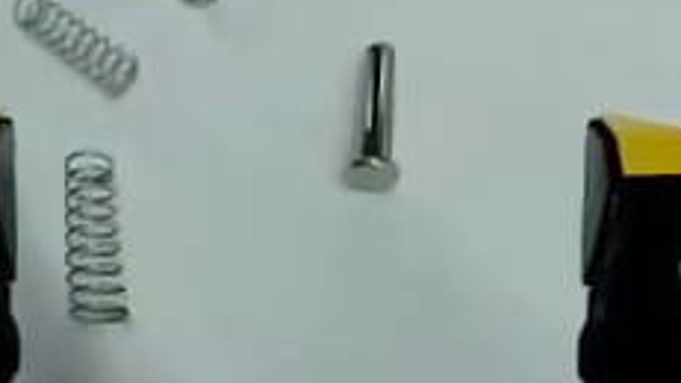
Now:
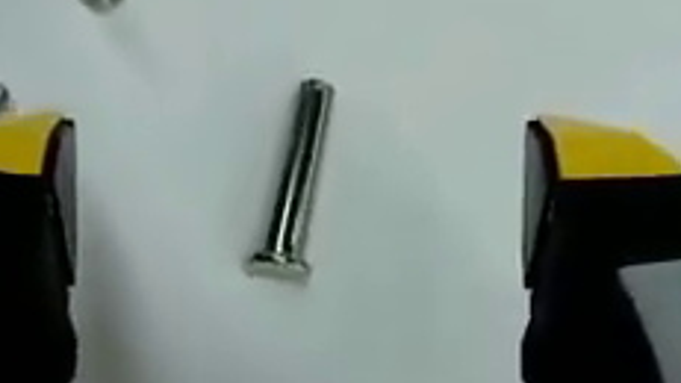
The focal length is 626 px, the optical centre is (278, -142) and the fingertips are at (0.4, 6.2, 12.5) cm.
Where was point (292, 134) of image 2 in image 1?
[367, 80]
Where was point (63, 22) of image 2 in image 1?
[167, 15]
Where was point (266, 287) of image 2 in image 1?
[359, 196]
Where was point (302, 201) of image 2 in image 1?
[385, 121]
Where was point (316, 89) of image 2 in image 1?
[379, 50]
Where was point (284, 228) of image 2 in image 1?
[376, 138]
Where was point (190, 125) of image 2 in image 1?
[282, 82]
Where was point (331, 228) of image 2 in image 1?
[405, 147]
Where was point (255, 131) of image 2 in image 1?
[334, 83]
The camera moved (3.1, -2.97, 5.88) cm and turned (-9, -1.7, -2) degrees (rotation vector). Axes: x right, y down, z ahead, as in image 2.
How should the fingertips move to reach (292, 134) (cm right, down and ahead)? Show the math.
Match in image 1: (367, 80)
Lens distortion: significant, but it mostly cancels in the depth
Without the rotation = (367, 80) rotated by (9, 1.7, 2) degrees = (376, -22)
Parallax in y = -22 - 134 = -156 px
Pixels from centre = -22 - (-142) = 120 px
Depth = (focal length * move down - pixels from centre * move ahead) / parallax = (626 * (-2.97) - 120 * 5.88) / (-156) = (-1859.22 - 705.6) / (-156) = -2564.82 / (-156) = 16.4 cm
Right of the camera ~ 0.4 cm
Down from the camera ~ 7.8 cm
From the fingertips = (right, down, depth) - fingertips = (0.4, 7.8, 16.4) - (0.4, 6.2, 12.5) = (0.0, 1.6, 3.9) cm
Would closing now pinch that exact spot? no
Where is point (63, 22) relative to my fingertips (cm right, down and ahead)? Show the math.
Match in image 1: (167, 15)
Lens distortion: too large to triangulate
Depth by eye ~ 18.4 cm
Right of the camera ~ -6.8 cm
Down from the camera ~ 5.1 cm
From the fingertips = (right, down, depth) - fingertips = (-6.8, 5.1, 18.4) - (0.4, 6.2, 12.5) = (-7.2, -1.1, 5.9) cm
Would closing now pinch that exact spot? no
